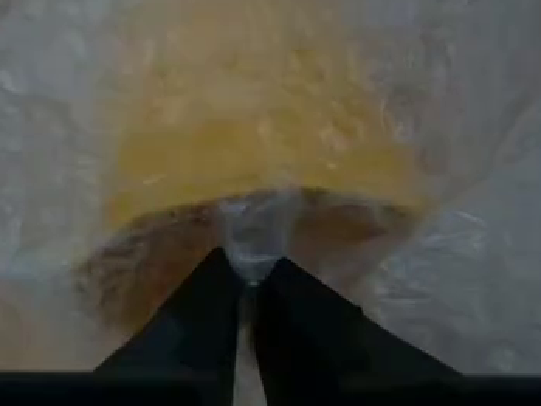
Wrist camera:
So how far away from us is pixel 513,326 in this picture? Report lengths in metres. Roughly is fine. ~0.15 m
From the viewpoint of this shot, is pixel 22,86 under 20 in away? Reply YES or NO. YES
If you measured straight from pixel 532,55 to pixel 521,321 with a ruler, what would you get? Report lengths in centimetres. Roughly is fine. ~10 cm
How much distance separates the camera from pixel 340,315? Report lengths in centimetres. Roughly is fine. ~8 cm
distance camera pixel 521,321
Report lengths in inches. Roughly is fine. ~6 in
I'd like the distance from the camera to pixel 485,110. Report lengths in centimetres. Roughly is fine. ~19 cm
